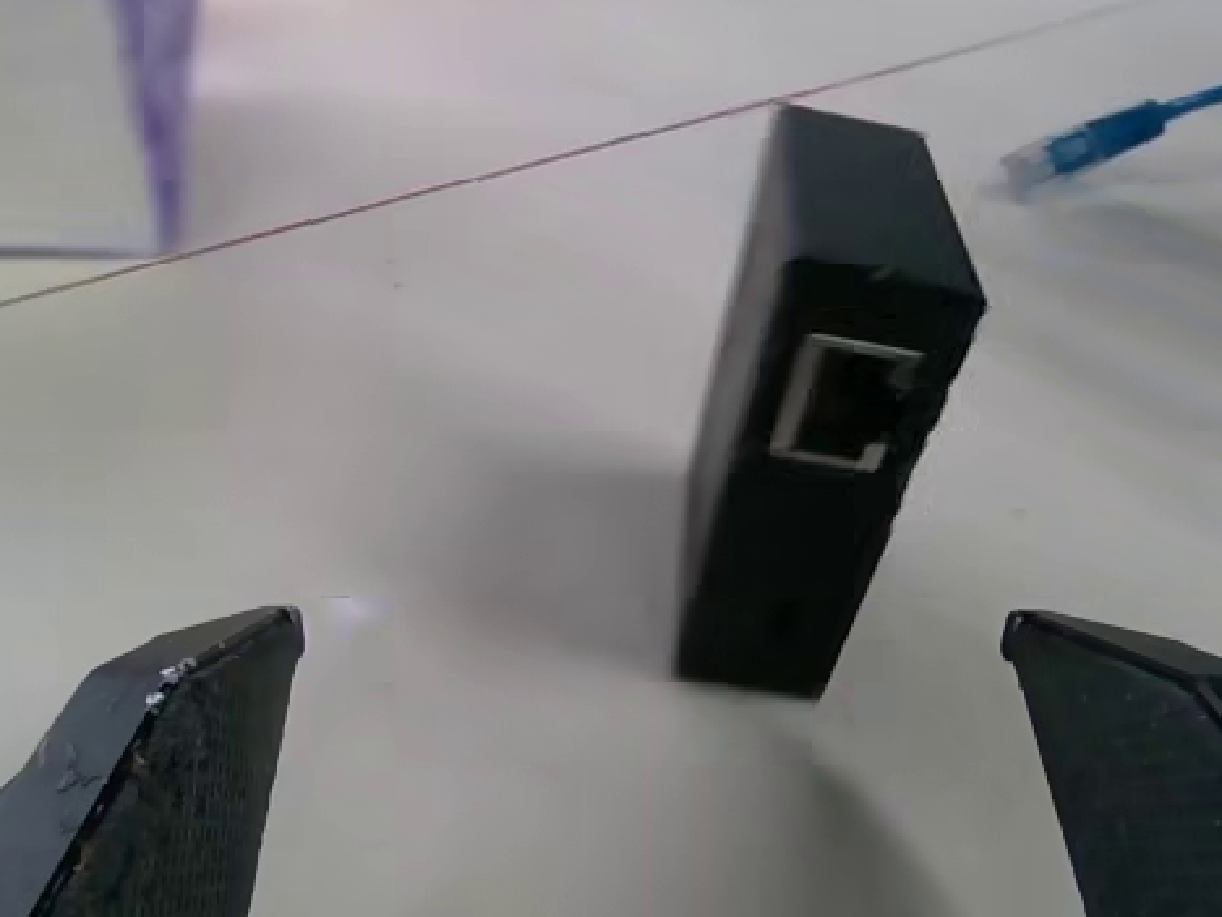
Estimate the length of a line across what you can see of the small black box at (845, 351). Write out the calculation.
Physical span: about 6.9 cm
Opposite edges: (766, 688), (897, 132)
Span in pixels = sqrt((897 - 766)^2 + (688 - 132)^2) = 571 px
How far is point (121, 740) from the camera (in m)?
0.068
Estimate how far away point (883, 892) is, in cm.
11.2
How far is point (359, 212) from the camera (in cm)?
21.9
